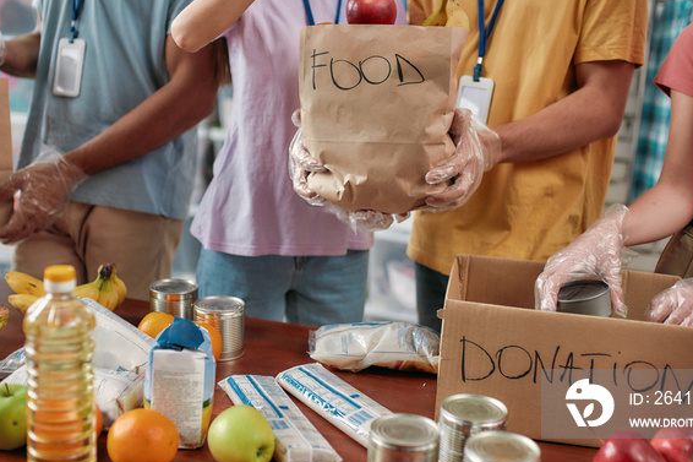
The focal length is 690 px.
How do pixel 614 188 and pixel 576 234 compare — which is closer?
pixel 576 234

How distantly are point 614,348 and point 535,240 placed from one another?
587mm

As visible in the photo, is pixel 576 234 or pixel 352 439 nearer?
pixel 352 439

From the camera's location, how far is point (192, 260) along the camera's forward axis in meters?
3.21

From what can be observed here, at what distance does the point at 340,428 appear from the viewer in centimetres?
96

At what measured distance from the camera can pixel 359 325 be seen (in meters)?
1.23

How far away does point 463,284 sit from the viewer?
1171mm

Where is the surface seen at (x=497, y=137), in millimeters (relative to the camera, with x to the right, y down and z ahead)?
(287, -177, 1306)

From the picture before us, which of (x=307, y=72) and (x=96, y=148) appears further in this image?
(x=96, y=148)

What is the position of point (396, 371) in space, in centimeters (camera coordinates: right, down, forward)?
(8, 24, 116)

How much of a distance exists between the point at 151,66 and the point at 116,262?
21.1 inches

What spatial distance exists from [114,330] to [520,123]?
85 centimetres

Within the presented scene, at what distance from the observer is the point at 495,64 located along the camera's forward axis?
1.46 metres

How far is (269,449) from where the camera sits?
85cm

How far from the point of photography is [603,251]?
1.14 metres

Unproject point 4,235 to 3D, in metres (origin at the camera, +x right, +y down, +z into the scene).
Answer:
(-0.84, 0.01, 1.69)

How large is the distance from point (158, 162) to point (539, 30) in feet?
3.46

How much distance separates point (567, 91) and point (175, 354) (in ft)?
3.40

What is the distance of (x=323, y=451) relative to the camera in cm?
86

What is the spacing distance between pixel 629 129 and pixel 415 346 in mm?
1692

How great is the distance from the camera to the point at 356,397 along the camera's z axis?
1.02 metres

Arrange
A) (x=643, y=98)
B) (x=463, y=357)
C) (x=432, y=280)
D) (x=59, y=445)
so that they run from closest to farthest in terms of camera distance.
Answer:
1. (x=59, y=445)
2. (x=463, y=357)
3. (x=432, y=280)
4. (x=643, y=98)

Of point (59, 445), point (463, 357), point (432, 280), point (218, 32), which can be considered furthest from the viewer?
point (432, 280)
